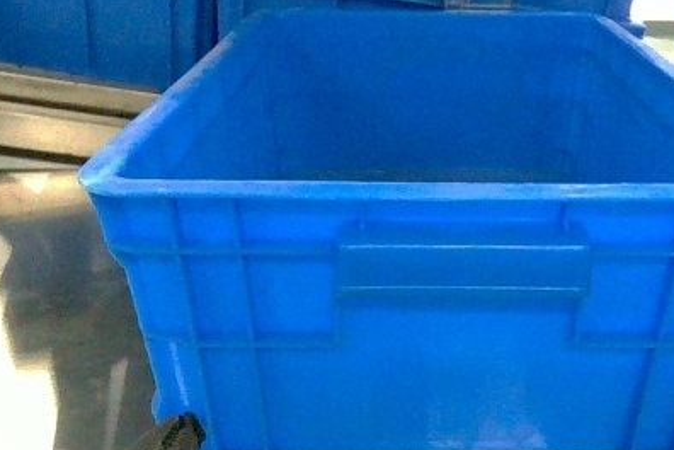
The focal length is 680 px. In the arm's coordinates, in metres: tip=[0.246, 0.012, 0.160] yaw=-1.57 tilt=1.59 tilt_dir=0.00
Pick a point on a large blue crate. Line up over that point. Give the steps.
Large blue crate: pixel (465, 300)
Where the gripper would land: below the image
Error right in the image ≈ 0.016 m
Error up in the image ≈ 0.190 m
Image right, in the arm's axes = (cos(yaw), sin(yaw)) = (cos(-1.57), sin(-1.57)) = (0.001, -1.000)
Image up, in the arm's axes = (-sin(yaw), cos(yaw)) = (1.000, 0.001)
Move = error right · image right + error up · image up = 0.016 · (0.001, -1.000) + 0.190 · (1.000, 0.001) = (0.190, -0.016) m
Target = tip + move = (0.246, 0.012) + (0.190, -0.016) = (0.436, -0.004) m
Distance to move = √(0.190² + (-0.016)²) = 0.191 m
Already lined up (within 0.02 m)? 0.191 ≥ 0.02, so no
